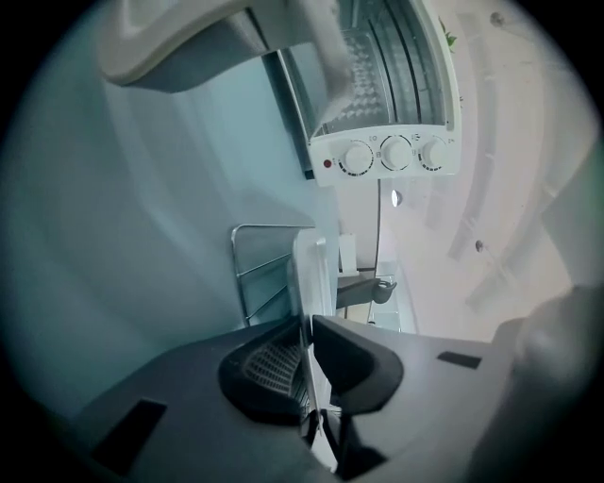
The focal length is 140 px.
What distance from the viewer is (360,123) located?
0.562ft

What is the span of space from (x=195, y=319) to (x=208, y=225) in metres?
0.049

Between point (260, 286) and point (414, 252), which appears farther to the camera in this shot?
point (414, 252)

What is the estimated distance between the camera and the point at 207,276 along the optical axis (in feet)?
0.216

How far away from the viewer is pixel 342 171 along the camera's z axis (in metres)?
0.204

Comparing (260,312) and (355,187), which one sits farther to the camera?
(355,187)

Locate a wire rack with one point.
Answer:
[258,276]

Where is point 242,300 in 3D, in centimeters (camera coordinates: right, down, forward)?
(-4.2, 3.7, 8.8)

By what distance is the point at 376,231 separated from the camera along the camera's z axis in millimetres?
849

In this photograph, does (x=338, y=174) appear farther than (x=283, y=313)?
Yes

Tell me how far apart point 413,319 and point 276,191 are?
12.472 feet

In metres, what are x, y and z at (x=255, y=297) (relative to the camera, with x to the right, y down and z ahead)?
(-0.037, 0.039, 0.102)

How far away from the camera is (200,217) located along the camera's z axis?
0.209 ft

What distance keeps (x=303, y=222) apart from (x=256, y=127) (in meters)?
0.143

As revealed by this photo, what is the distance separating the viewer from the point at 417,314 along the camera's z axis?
2433 mm

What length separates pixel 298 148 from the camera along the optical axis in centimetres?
22.4

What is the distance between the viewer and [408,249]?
354.4cm

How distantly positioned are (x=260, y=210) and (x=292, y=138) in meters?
0.165
